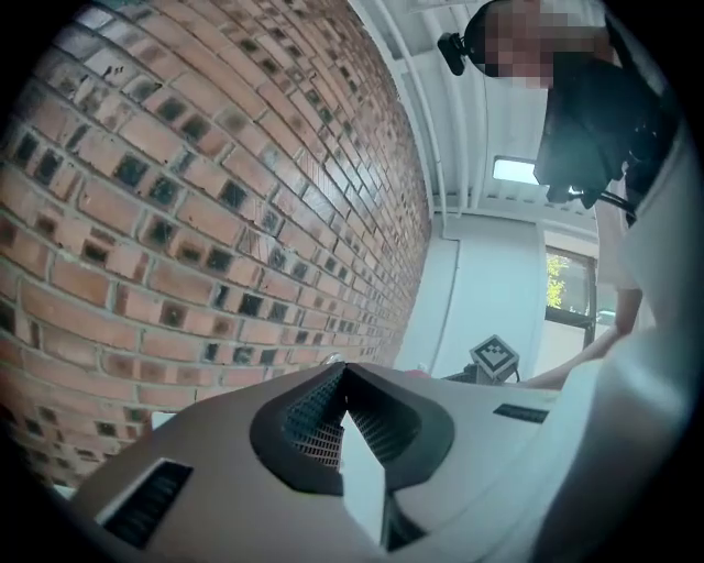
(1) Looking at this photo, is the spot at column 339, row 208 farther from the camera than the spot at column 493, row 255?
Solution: no
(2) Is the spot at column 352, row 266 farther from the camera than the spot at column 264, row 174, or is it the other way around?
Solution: I think the spot at column 352, row 266.
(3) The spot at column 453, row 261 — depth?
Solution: About 1745 millimetres from the camera.
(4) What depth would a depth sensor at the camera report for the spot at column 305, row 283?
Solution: 450 millimetres.
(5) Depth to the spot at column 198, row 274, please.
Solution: Close to 236 millimetres.
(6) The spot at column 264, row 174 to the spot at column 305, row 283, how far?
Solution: They're about 285 millimetres apart.
